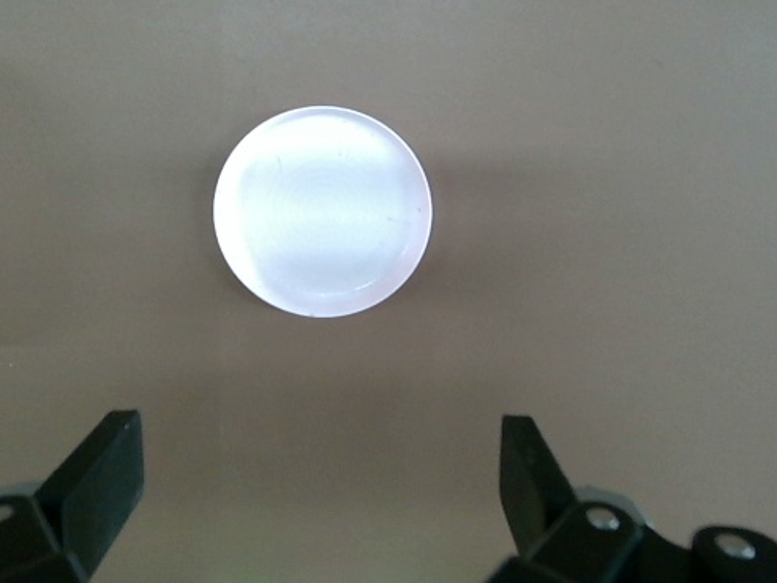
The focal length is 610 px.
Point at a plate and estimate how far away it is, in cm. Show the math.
Position in the image: (322, 207)
Edge pixels: (213, 211), (431, 211)
Span in pixels = 431 - 213 = 218 px
True span ≈ 18.6 cm
Distance from the camera = focal length × true span / span in pixels = 610 × 18.6 / 218 = 52.0 cm
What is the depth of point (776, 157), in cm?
54.2
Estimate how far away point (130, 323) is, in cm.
55.5
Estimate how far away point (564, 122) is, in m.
0.53
